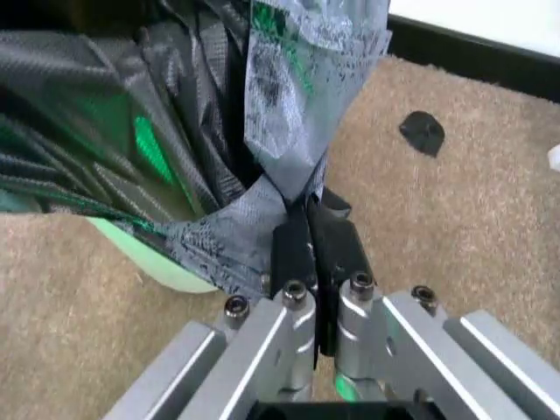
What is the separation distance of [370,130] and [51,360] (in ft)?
1.498

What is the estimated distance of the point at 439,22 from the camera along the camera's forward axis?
0.442 meters

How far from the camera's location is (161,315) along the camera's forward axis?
317 millimetres

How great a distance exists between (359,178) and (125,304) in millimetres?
320

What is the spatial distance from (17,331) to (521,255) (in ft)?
1.990

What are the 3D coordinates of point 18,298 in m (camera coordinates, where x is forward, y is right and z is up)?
(0.324, -0.295, -0.075)

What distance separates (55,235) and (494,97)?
66.4 centimetres

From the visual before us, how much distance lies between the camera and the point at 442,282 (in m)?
0.349

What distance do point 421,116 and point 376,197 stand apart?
0.464 feet

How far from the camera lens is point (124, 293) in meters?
0.326

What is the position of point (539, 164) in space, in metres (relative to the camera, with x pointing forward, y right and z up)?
(0.415, 0.388, 0.051)

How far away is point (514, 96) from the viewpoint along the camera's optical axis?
0.462 metres

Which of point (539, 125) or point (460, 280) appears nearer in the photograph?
point (460, 280)

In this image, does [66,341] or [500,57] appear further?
[500,57]

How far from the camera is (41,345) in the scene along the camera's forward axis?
305 mm

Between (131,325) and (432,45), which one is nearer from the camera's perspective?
(131,325)

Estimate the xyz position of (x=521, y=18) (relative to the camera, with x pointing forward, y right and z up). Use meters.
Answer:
(0.409, 0.355, 0.209)

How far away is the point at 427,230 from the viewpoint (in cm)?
37.3

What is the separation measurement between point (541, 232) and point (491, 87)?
198 mm

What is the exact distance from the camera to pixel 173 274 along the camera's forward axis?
0.287m

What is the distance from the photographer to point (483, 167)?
412 mm
